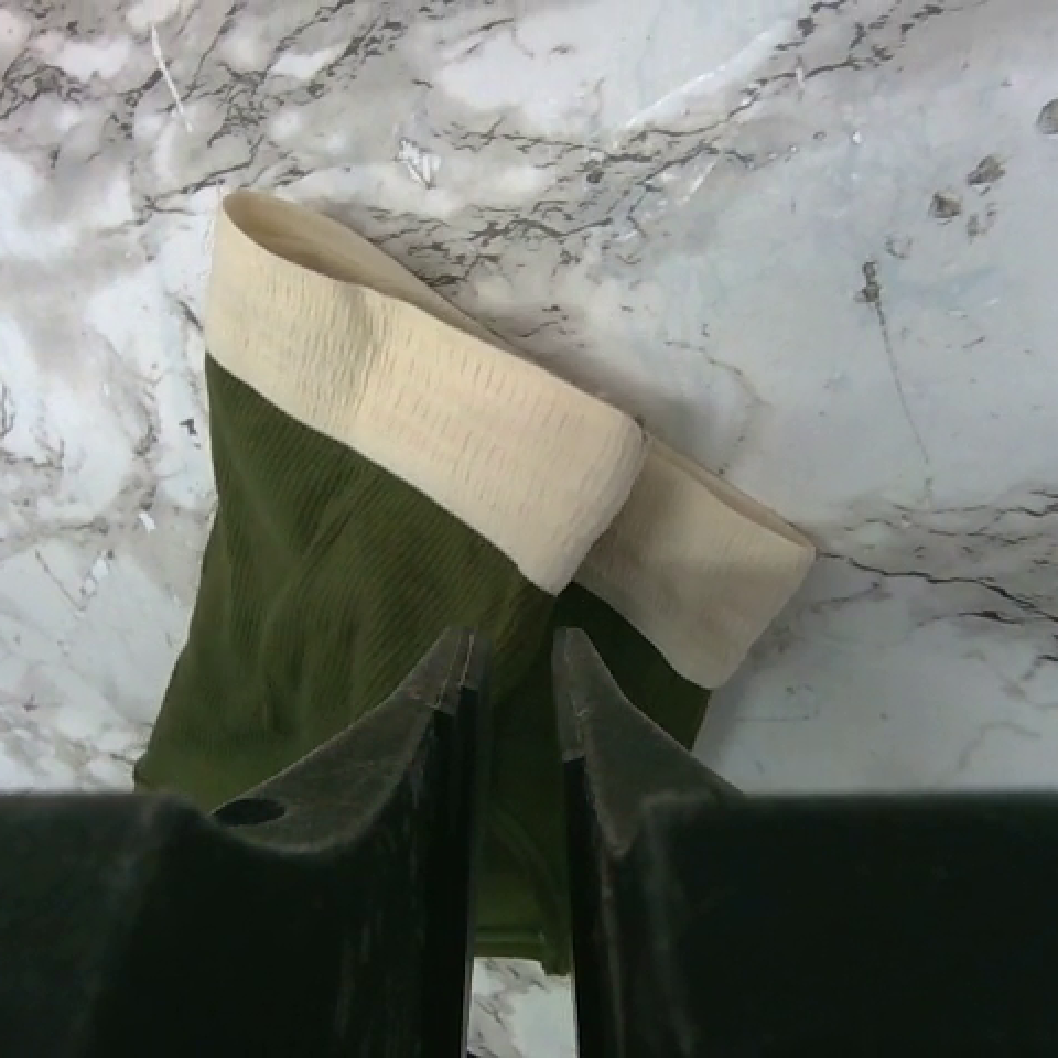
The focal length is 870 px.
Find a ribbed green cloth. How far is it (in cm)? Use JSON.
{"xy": [336, 571], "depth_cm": 20.2}
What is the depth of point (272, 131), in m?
0.203
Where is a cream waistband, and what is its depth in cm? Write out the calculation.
Position in the image: (316, 318)
Opposite edges: (214, 254), (766, 623)
Apparent size = √((766 - 214)² + (623 - 254)²) = 664 px
Real size ≈ 13.5 cm
Distance from the camera = focal length · real size / apparent size = 870 · 13.5 / 664 = 17.7 cm
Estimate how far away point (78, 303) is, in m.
0.262
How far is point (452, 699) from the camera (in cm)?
10.7
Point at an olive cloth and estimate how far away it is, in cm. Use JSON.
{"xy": [419, 483], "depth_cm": 18.0}
